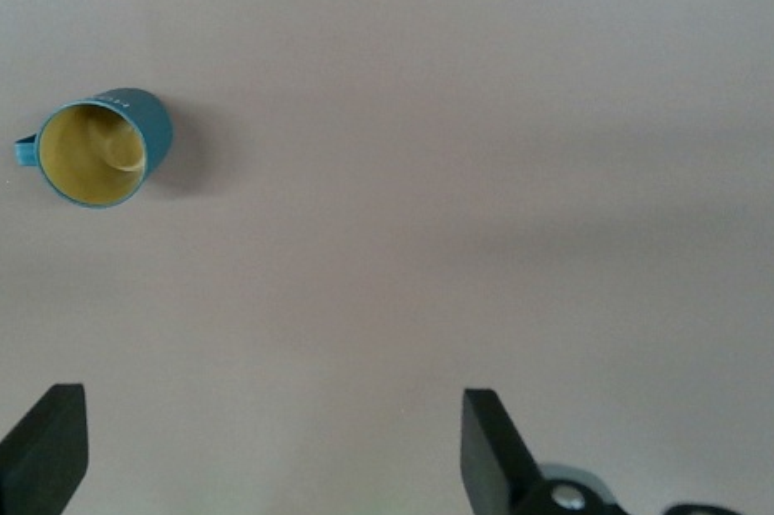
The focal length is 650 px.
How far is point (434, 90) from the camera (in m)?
0.552
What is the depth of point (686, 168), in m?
0.568
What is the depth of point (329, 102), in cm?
55.5
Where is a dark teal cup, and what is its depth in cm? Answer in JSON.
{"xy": [93, 152], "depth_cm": 55.0}
